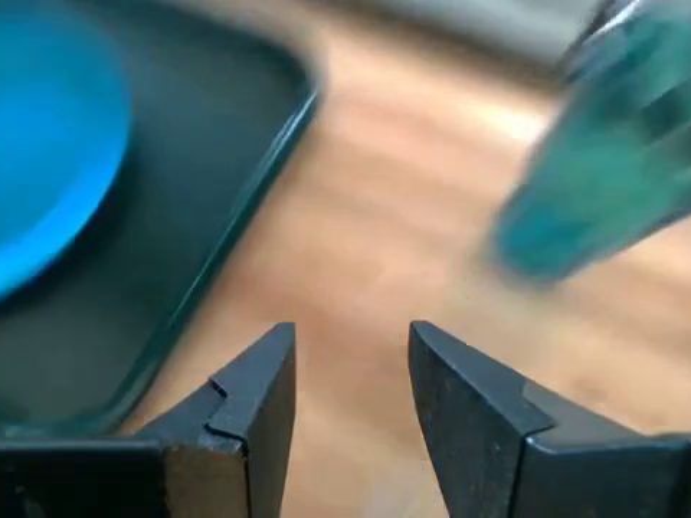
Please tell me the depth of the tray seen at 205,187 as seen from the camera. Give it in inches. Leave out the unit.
13.3
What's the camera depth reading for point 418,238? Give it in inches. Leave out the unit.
13.3
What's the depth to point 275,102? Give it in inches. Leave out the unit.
14.5
